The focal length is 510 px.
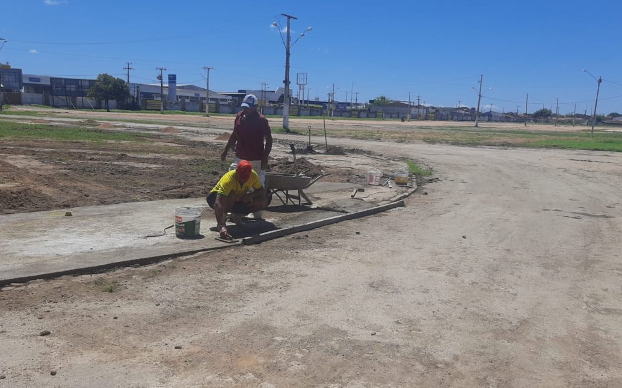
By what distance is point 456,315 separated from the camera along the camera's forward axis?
486 cm

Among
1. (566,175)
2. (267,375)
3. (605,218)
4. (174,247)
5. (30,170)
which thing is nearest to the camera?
(267,375)

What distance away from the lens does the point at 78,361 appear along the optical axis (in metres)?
3.63

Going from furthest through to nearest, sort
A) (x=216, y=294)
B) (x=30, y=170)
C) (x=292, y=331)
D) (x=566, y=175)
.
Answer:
(x=566, y=175) > (x=30, y=170) > (x=216, y=294) > (x=292, y=331)

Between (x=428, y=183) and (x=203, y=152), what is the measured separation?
947 cm

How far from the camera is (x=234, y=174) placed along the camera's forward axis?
706 centimetres

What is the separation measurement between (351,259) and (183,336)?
2923 millimetres

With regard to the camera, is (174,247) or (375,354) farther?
(174,247)

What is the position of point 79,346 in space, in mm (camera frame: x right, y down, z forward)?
(-1757, 1156, 3843)

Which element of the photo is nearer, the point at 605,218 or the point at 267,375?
the point at 267,375

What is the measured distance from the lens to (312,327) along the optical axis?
4.42m

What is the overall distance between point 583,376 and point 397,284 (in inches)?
85.2

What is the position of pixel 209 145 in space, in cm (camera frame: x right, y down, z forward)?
(-482, -233, 2408)

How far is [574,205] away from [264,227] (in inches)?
308

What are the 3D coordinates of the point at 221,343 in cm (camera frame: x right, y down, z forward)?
(-71, 118, 402)

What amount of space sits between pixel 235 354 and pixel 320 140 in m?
28.1

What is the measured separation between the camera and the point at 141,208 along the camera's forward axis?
8.80 meters

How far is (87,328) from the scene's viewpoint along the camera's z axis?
163 inches

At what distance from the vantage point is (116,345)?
390cm

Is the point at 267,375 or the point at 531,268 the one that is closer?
the point at 267,375

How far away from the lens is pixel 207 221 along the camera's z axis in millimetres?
8078

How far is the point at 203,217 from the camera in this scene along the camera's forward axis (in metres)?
8.32

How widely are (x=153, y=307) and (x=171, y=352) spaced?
94 cm
